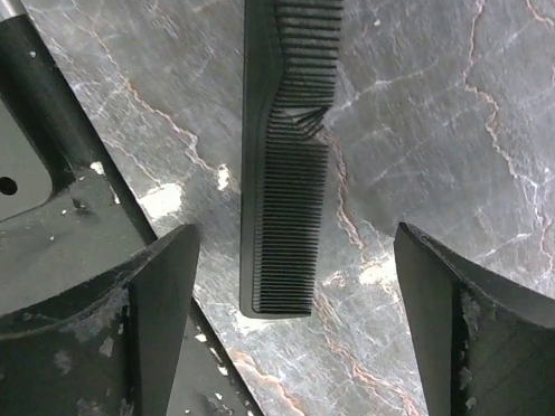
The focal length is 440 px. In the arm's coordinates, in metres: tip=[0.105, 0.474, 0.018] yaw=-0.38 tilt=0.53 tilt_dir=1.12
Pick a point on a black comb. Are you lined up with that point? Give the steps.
Black comb: pixel (288, 128)
Spot straight below the gripper: (296, 229)
Gap right in the image ≈ -0.001 m
Gap up in the image ≈ 0.036 m
Image right, in the arm's axes = (cos(yaw), sin(yaw)) = (cos(-0.38), sin(-0.38)) = (0.929, -0.371)
Image up, in the arm's axes = (-sin(yaw), cos(yaw)) = (0.371, 0.929)
Move = gap right · image right + gap up · image up = -0.001 · (0.929, -0.371) + 0.036 · (0.371, 0.929) = (0.012, 0.034) m
Target = tip + move = (0.105, 0.474) + (0.012, 0.034) = (0.117, 0.508) m
Length of the move = √(0.012² + 0.034²) = 0.036 m
Lined up (within 0.02 m)? 0.036 ≥ 0.02, so no
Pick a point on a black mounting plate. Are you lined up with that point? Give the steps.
Black mounting plate: pixel (3, 183)
Spot straight below the gripper: (296, 229)
Gap right in the image ≈ -0.091 m
Gap up in the image ≈ 0.021 m
Image right, in the arm's axes = (cos(yaw), sin(yaw)) = (cos(-0.38), sin(-0.38)) = (0.929, -0.371)
Image up, in the arm's axes = (-sin(yaw), cos(yaw)) = (0.371, 0.929)
Move = gap right · image right + gap up · image up = -0.091 · (0.929, -0.371) + 0.021 · (0.371, 0.929) = (-0.077, 0.053) m
Target = tip + move = (0.105, 0.474) + (-0.077, 0.053) = (0.028, 0.527) m
Length of the move = √((-0.077)² + 0.053²) = 0.093 m
Lined up (within 0.02 m)? 0.093 ≥ 0.02, so no
